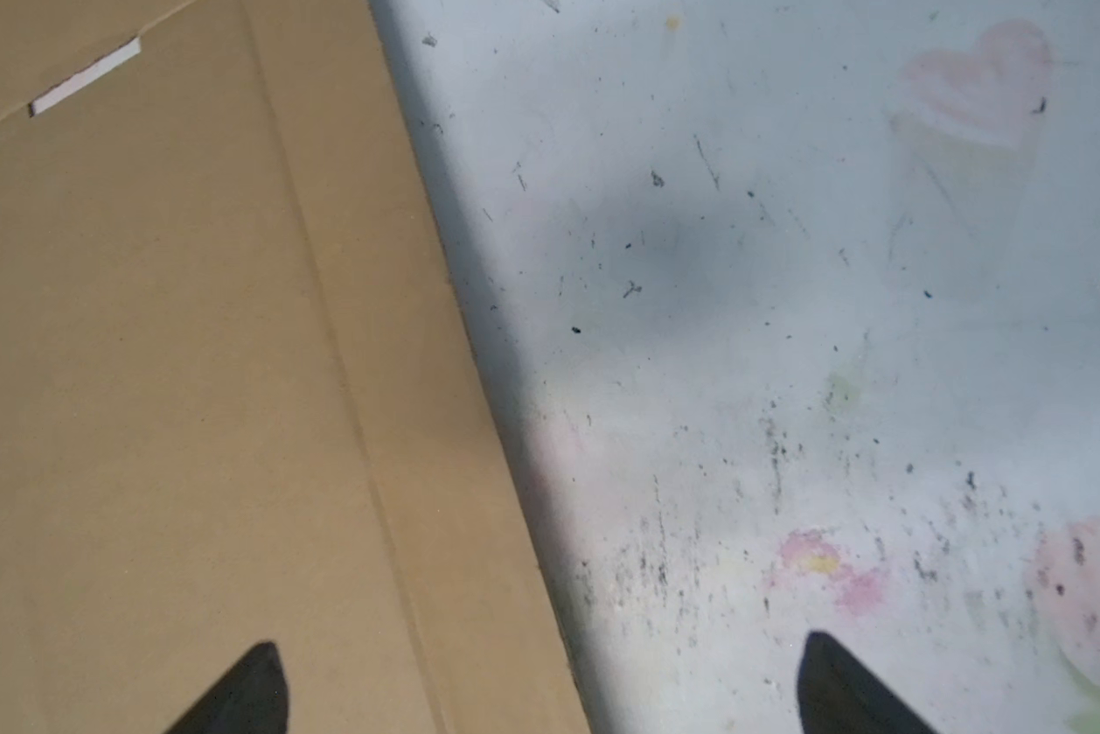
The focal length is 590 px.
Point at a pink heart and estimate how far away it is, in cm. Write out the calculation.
Location: (977, 96)
Opposite edges: (969, 54), (1005, 147)
Size in pixels = √((1005 − 969)² + (147 − 54)²) = 100 px
Actual size ≈ 2.6 cm
Depth = focal length × actual size ÷ size in pixels = 590 × 2.6 ÷ 100 = 15.3 cm
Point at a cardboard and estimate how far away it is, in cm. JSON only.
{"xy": [85, 417], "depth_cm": 21.8}
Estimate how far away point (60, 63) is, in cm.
23.5
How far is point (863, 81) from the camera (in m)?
0.170
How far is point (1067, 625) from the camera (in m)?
0.149
